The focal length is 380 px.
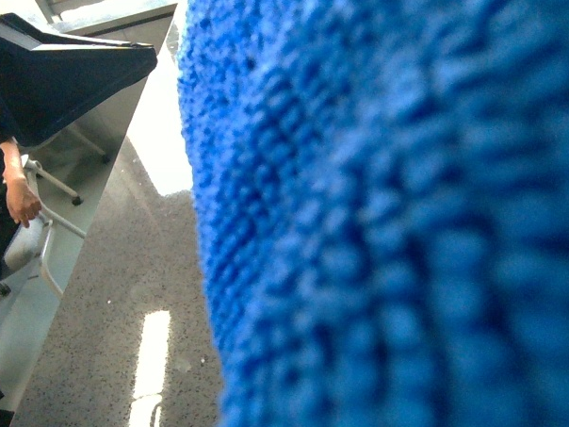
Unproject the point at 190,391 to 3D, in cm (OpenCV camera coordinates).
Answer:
(-8.3, 15.8, 33.0)

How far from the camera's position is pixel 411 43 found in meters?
0.055

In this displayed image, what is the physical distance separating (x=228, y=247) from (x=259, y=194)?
13 millimetres

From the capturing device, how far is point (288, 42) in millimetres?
68

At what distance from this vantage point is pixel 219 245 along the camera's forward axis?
7.8 cm

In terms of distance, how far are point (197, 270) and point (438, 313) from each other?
16.47 inches

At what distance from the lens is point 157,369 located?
35.4 centimetres

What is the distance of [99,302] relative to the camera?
17.29 inches

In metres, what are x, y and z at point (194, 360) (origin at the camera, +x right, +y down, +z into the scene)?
(-0.085, 0.139, 0.353)

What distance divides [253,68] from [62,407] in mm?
396

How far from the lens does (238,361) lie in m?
0.063

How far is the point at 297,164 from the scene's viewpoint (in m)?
0.066

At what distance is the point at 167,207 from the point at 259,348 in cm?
52.7

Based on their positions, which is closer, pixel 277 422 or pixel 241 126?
pixel 277 422

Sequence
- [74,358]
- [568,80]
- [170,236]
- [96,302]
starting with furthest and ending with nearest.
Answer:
[170,236]
[96,302]
[74,358]
[568,80]

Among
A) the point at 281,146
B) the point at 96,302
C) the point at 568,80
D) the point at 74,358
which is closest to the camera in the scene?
the point at 568,80

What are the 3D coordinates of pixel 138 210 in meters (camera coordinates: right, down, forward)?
(-0.220, -0.004, 0.568)

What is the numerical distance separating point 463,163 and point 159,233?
1.659 ft

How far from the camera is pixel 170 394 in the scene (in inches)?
13.07

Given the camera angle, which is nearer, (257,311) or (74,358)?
(257,311)

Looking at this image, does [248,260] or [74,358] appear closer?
[248,260]

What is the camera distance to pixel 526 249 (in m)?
0.045

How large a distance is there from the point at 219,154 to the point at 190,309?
1.142ft
